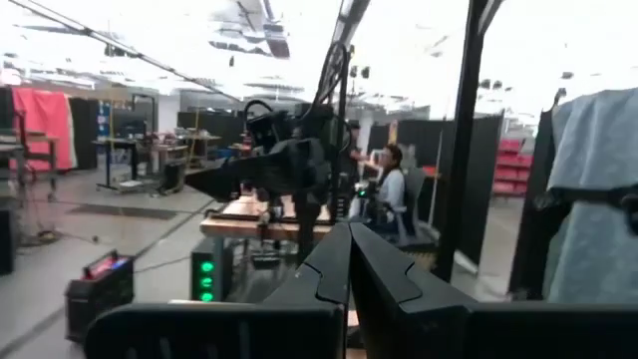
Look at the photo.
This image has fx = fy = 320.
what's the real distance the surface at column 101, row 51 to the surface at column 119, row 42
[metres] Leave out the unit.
0.40
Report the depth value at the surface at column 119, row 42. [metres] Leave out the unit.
4.86
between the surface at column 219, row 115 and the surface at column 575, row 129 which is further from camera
surface at column 219, row 115
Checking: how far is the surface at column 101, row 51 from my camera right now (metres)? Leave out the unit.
4.99
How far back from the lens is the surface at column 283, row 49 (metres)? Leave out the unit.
5.15
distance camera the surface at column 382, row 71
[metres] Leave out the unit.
4.82
